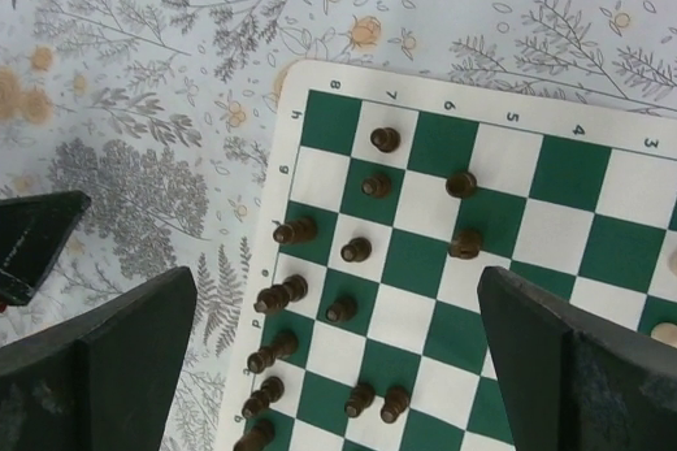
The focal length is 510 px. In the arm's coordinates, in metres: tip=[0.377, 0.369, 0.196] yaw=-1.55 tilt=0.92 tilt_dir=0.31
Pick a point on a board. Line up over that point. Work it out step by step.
Board: at (584, 204)
Going straight down, the gripper lands at: (437, 245)
Gap right in the image ≈ 0.083 m
Gap up in the image ≈ 0.024 m
Image right, in the arm's axes = (cos(yaw), sin(yaw)) = (cos(-1.55), sin(-1.55)) = (0.021, -1.000)
Image up, in the arm's axes = (-sin(yaw), cos(yaw)) = (1.000, 0.021)
Move = gap right × image right + gap up × image up = 0.083 × (0.021, -1.000) + 0.024 × (1.000, 0.021) = (0.026, -0.082) m
Target = tip + move = (0.377, 0.369) + (0.026, -0.082) = (0.403, 0.287) m
Distance to move = √(0.026² + (-0.082)²) = 0.086 m
Lined up already (within 0.02 m)? 0.086 ≥ 0.02, so no
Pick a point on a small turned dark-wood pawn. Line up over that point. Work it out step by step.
Small turned dark-wood pawn: at (272, 389)
Going straight down, the gripper lands at: (437, 245)
Gap right in the image ≈ -0.112 m
Gap up in the image ≈ -0.100 m
Image right, in the arm's axes = (cos(yaw), sin(yaw)) = (cos(-1.55), sin(-1.55)) = (0.021, -1.000)
Image up, in the arm's axes = (-sin(yaw), cos(yaw)) = (1.000, 0.021)
Move = gap right × image right + gap up × image up = -0.112 × (0.021, -1.000) + (-0.100) × (1.000, 0.021) = (-0.102, 0.110) m
Target = tip + move = (0.377, 0.369) + (-0.102, 0.110) = (0.275, 0.479) m
Distance to move = √((-0.102)² + 0.110²) = 0.150 m
Lined up already (within 0.02 m)? 0.150 ≥ 0.02, so no
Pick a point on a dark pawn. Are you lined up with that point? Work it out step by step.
Dark pawn: at (286, 341)
Going straight down, the gripper lands at: (437, 245)
Gap right in the image ≈ -0.100 m
Gap up in the image ≈ -0.065 m
Image right, in the arm's axes = (cos(yaw), sin(yaw)) = (cos(-1.55), sin(-1.55)) = (0.021, -1.000)
Image up, in the arm's axes = (-sin(yaw), cos(yaw)) = (1.000, 0.021)
Move = gap right × image right + gap up × image up = -0.100 × (0.021, -1.000) + (-0.065) × (1.000, 0.021) = (-0.067, 0.099) m
Target = tip + move = (0.377, 0.369) + (-0.067, 0.099) = (0.310, 0.468) m
Distance to move = √((-0.067)² + 0.099²) = 0.120 m
Lined up (within 0.02 m)? 0.120 ≥ 0.02, so no
